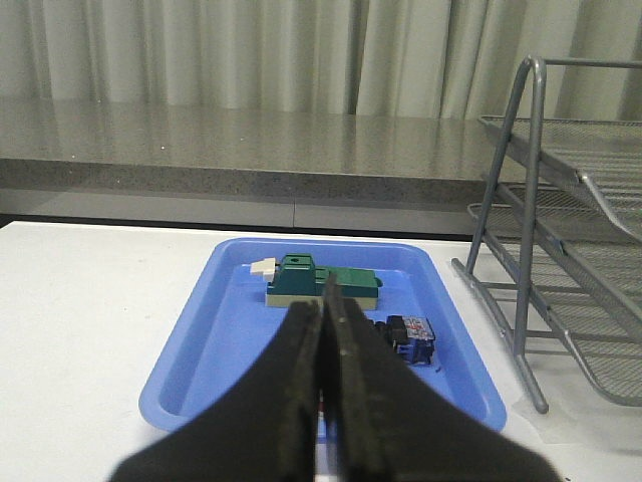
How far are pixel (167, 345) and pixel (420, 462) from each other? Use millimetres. Estimated: 392 millimetres.
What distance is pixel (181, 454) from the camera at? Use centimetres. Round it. It's 6 centimetres away.
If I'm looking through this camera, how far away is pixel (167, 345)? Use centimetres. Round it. Depth: 42 centimetres.
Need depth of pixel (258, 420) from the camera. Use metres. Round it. The depth is 0.07 metres.
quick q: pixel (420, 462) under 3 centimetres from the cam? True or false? False.
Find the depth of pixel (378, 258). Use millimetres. I'd say 631 millimetres.
